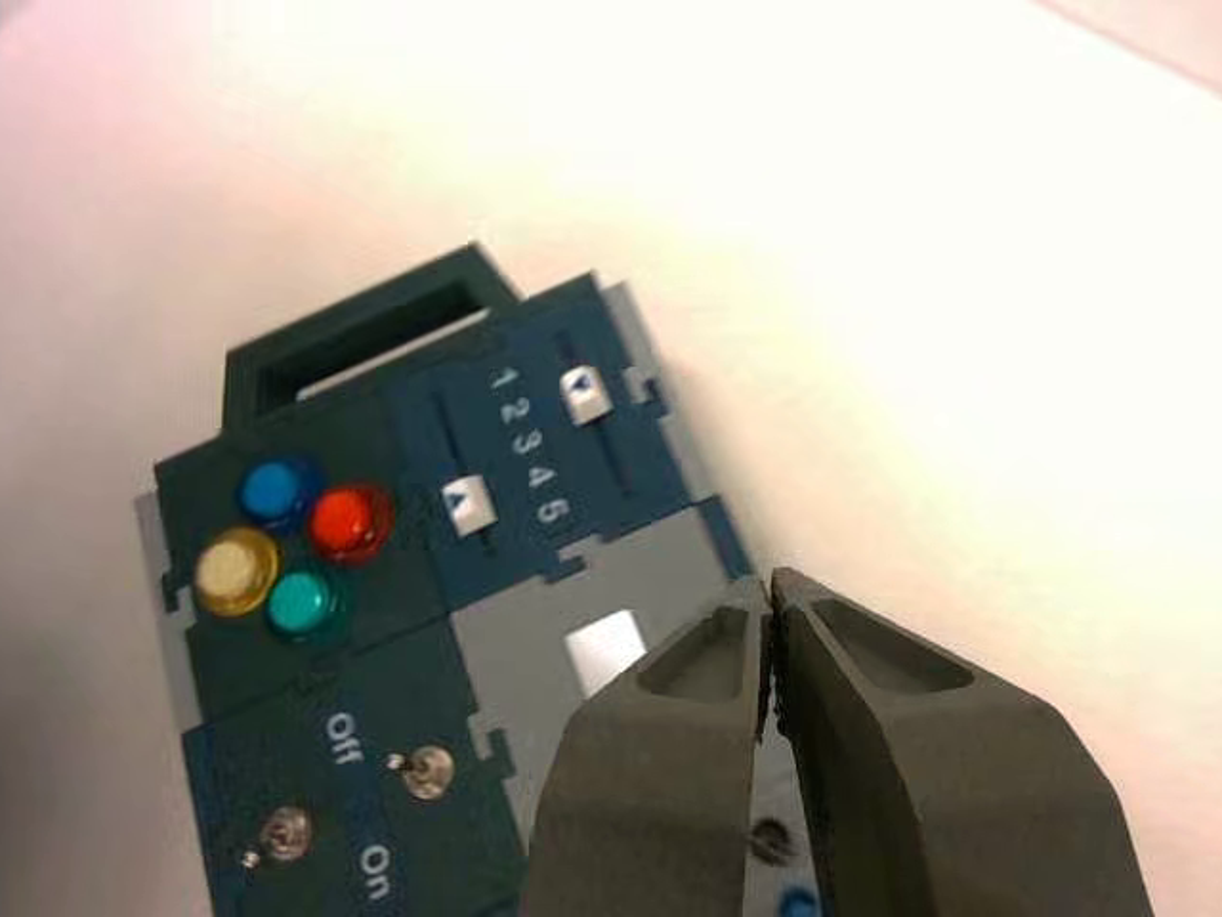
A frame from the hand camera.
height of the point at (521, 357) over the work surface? Its height is 9.0 centimetres.
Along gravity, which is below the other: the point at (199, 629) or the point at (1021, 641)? It's the point at (1021, 641).
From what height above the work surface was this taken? It's 37.9 centimetres up.
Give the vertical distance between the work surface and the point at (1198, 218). It's 0.0 centimetres up.
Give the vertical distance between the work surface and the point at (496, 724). It's 8.9 centimetres up.
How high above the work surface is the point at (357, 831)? Its height is 8.9 centimetres.
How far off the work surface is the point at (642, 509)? Its height is 8.9 centimetres.
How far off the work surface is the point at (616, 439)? Its height is 9.0 centimetres.
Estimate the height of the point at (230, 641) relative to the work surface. It's 9.0 centimetres up.
